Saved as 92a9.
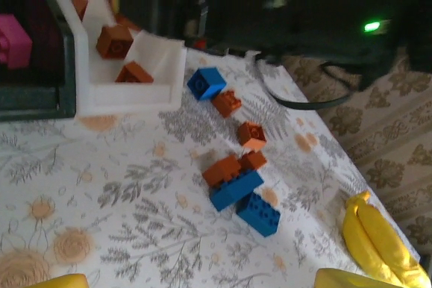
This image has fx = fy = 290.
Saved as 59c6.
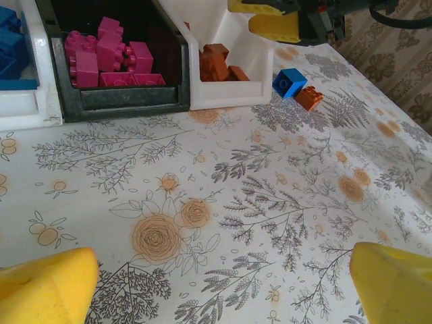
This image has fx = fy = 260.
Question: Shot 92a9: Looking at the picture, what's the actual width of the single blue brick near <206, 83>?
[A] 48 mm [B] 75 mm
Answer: A

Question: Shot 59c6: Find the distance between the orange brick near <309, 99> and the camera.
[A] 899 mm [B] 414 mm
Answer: B

